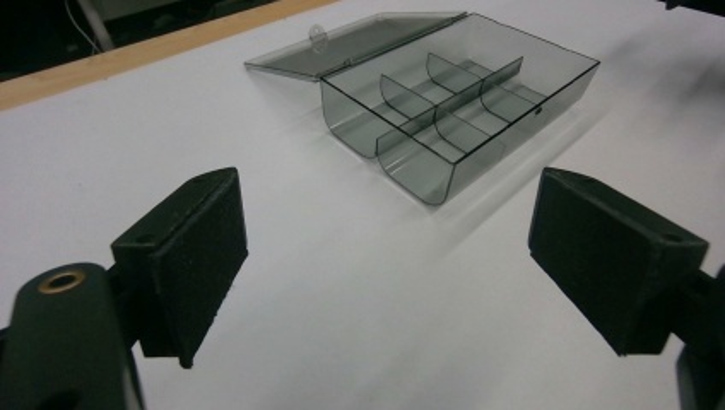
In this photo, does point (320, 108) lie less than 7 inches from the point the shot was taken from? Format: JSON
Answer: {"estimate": false}
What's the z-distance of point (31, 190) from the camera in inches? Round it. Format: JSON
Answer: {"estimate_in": 10}
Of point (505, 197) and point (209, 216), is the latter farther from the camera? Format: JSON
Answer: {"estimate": false}
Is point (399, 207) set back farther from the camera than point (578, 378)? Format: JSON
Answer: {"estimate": true}
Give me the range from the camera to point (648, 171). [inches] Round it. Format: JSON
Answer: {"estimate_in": 11}
